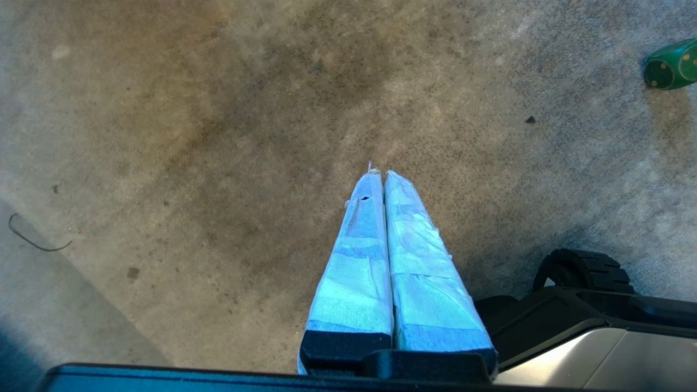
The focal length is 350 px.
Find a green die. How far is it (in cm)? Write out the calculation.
Pixel: (673, 71)
Edge pixels: (666, 46), (680, 87)
Size in the image = √((680 - 666)² + (87 - 46)²) = 43 px
Real size ≈ 5.6 cm
Depth = focal length · real size / size in the image = 350 · 5.6 / 43 = 45.6 cm
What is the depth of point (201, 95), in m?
0.506
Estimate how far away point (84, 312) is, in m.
0.594
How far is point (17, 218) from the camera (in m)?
0.556
